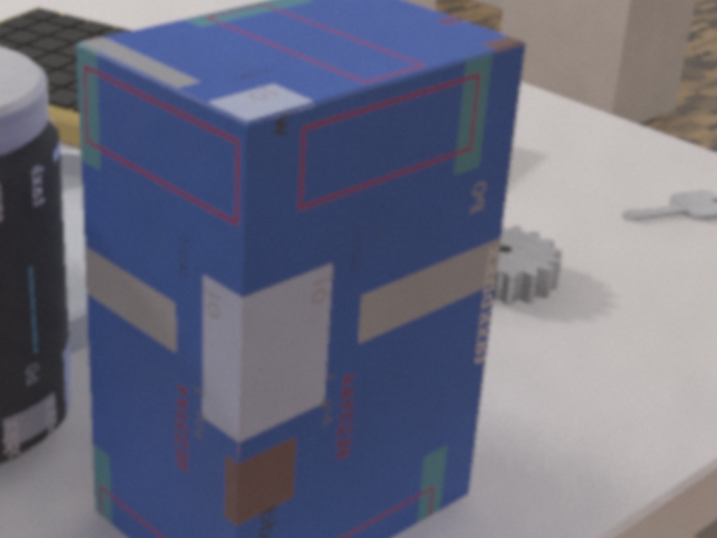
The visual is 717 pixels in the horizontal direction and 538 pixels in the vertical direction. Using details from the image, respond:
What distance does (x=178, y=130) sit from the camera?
33.0 centimetres

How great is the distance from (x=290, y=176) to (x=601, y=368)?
22.6cm

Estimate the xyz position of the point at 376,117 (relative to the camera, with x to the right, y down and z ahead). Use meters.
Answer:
(0.004, -0.037, 0.341)

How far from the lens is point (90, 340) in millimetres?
392

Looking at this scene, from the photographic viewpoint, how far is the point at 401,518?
1.374 ft

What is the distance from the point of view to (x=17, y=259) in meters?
0.407

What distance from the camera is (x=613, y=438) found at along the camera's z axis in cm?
47.7

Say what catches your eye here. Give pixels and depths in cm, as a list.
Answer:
- box (290, 278): 34.1 cm
- key (688, 207): 64.2 cm

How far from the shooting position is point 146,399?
14.90 inches

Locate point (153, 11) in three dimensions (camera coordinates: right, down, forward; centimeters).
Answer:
(-12.8, -16.1, 86.5)

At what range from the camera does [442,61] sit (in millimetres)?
354

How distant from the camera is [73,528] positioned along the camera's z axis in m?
0.414
